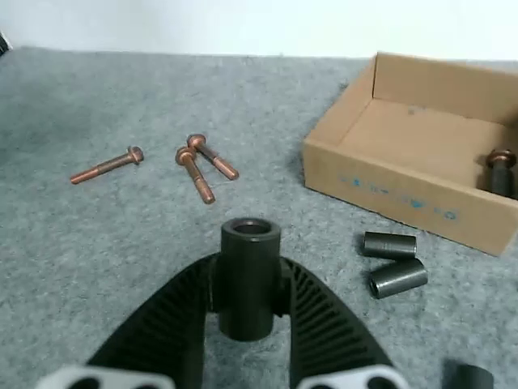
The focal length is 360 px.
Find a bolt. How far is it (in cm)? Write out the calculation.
Pixel: (133, 156)
Opposite edges: (80, 172), (142, 152)
Apparent span = √((142 − 80)² + (172 − 152)²) = 65 px
Physical span ≈ 6.6 cm
Depth = focal length × physical span / apparent span = 360 × 6.6 / 65 = 36.6 cm
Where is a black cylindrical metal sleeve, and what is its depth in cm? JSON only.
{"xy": [394, 279], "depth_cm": 23.3}
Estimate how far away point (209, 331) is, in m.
0.242
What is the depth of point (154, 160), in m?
0.380
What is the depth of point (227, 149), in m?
0.374
